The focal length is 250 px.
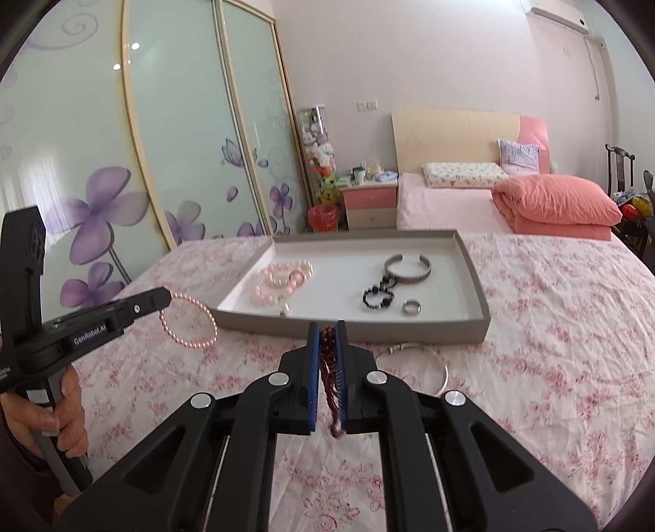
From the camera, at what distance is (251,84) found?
4.723 ft

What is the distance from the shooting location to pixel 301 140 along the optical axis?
2.159 meters

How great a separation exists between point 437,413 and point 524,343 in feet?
0.729

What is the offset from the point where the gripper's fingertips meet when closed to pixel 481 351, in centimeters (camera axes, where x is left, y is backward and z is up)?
(-15.3, -7.8, -4.9)

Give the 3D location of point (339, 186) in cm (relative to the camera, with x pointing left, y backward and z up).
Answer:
(-10.1, -202.7, 65.8)

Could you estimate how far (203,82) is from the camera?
1044 millimetres

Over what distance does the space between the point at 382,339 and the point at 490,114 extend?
7.497 feet

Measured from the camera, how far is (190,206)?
111.9 centimetres

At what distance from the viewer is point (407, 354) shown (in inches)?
9.03

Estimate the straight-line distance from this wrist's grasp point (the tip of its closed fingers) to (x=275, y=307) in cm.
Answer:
21.5

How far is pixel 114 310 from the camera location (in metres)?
0.118

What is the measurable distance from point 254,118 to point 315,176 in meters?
0.804

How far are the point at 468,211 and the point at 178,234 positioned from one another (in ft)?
4.927

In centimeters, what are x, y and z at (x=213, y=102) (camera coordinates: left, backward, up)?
(67.2, -115.3, 96.4)

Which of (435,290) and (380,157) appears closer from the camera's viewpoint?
(435,290)

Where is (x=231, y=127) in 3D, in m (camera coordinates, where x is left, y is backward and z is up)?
(0.606, -1.344, 0.878)

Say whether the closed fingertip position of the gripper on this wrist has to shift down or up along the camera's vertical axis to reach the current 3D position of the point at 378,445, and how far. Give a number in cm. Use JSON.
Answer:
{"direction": "down", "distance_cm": 10.3}

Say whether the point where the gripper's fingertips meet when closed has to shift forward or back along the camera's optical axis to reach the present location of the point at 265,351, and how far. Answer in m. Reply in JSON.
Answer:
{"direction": "forward", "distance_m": 0.138}

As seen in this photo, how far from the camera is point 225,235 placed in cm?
137.9

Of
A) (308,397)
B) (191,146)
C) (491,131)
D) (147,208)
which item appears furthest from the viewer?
(491,131)

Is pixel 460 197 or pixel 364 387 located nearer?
pixel 364 387

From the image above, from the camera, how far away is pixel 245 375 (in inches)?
9.42

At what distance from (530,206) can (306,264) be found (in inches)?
40.90

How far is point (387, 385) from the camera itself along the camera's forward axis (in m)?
0.068

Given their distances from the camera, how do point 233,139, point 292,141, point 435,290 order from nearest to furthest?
1. point 435,290
2. point 233,139
3. point 292,141

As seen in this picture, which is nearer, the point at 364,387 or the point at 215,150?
the point at 364,387

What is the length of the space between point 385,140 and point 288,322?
2155mm
